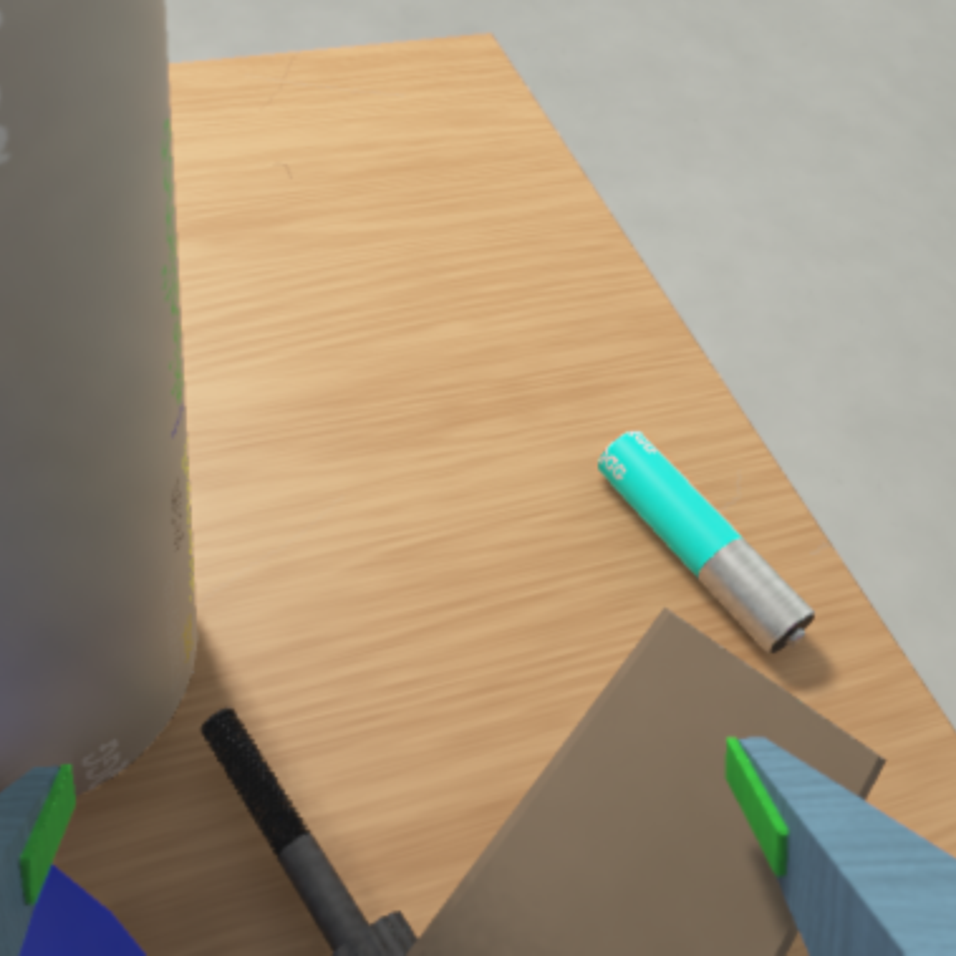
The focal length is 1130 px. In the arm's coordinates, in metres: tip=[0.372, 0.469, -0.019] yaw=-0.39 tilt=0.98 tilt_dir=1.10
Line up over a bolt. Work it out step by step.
Bolt: pixel (301, 848)
Spot straight below the gripper: (362, 907)
Error right in the picture ≈ -0.010 m
Error up in the picture ≈ 0.005 m
Picture right, in the arm's axes = (cos(yaw), sin(yaw)) = (cos(-0.39), sin(-0.39)) = (0.925, -0.380)
Picture up, in the arm's axes = (-sin(yaw), cos(yaw)) = (0.380, 0.925)
Move = error right · picture right + error up · picture up = -0.010 · (0.925, -0.380) + 0.005 · (0.380, 0.925) = (-0.007, 0.008) m
New position = tip + move = (0.372, 0.469) + (-0.007, 0.008) = (0.365, 0.477) m
Distance to move = √((-0.007)² + 0.008²) = 0.011 m
Lined up to begin with (within 0.02 m)? 0.011 < 0.02, so yes
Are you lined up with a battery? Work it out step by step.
Battery: pixel (707, 543)
Spot straight below the gripper: (362, 907)
Error right in the picture ≈ 0.059 m
Error up in the picture ≈ 0.056 m
Picture right, in the arm's axes = (cos(yaw), sin(yaw)) = (cos(-0.39), sin(-0.39)) = (0.925, -0.380)
Picture up, in the arm's axes = (-sin(yaw), cos(yaw)) = (0.380, 0.925)
Move = error right · picture right + error up · picture up = 0.059 · (0.925, -0.380) + 0.056 · (0.380, 0.925) = (0.076, 0.029) m
New position = tip + move = (0.372, 0.469) + (0.076, 0.029) = (0.448, 0.498) m
Distance to move = √(0.076² + 0.029²) = 0.081 m
Lined up (within 0.02 m)? 0.081 ≥ 0.02, so no
